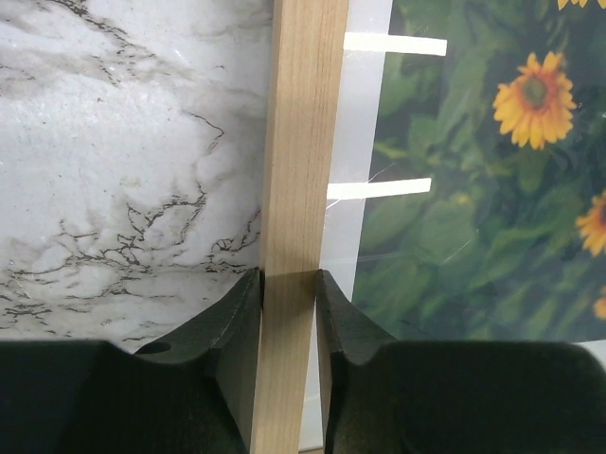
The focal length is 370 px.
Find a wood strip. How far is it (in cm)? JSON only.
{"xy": [308, 26], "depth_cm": 12.2}
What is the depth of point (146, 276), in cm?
15.4
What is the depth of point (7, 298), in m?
0.141
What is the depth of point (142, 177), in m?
0.145
